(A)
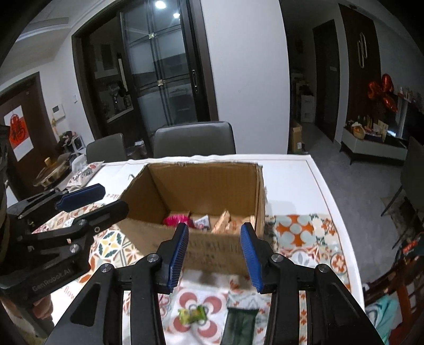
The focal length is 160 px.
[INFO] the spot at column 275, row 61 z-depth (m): 0.904
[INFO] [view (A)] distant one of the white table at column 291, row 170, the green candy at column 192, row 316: white table
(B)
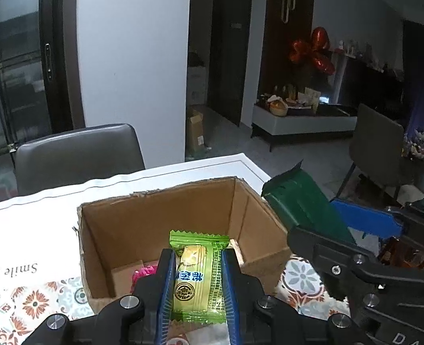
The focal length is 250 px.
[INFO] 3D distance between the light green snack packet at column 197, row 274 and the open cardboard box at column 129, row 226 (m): 0.246
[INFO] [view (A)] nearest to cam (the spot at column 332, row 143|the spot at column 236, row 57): spot at column 236, row 57
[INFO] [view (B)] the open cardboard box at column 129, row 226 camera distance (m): 0.328
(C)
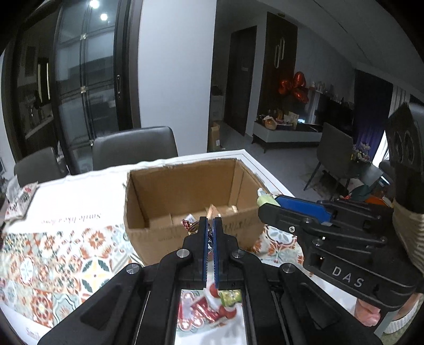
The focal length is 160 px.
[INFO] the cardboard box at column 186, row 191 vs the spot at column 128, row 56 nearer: cardboard box at column 186, row 191
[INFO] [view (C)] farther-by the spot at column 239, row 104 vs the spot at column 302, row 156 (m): 0.435
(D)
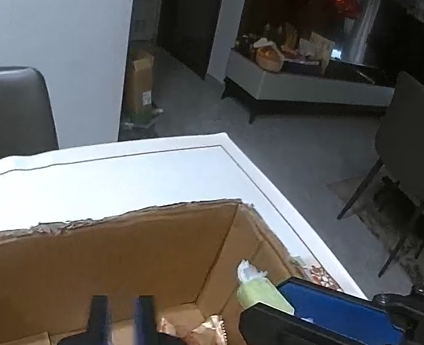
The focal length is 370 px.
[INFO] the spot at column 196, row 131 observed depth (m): 2.167
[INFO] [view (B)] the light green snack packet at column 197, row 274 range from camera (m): 0.110
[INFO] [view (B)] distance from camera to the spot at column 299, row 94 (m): 2.571
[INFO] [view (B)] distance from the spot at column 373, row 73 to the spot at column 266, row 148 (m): 2.319
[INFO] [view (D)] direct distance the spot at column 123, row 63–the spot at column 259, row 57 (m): 1.145
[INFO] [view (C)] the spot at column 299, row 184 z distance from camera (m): 1.783
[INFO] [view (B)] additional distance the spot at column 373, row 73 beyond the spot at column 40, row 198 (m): 2.415
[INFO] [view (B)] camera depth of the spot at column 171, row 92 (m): 1.351
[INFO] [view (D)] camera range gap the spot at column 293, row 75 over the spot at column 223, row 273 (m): 2.035
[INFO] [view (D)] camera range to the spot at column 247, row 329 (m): 0.129
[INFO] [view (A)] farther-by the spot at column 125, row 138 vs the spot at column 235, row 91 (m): 1.009
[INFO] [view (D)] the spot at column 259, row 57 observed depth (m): 2.225
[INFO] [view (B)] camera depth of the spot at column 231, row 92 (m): 3.015
